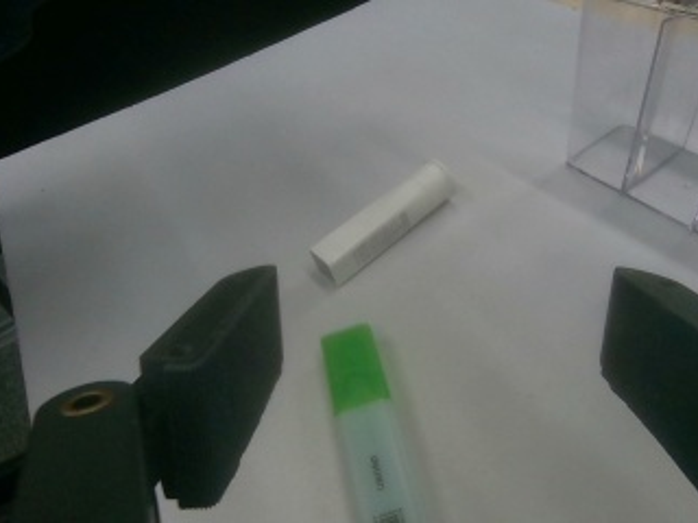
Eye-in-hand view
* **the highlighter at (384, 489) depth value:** 16.7 cm
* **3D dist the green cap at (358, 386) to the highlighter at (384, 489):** 4.2 cm
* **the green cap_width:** 2.2 cm
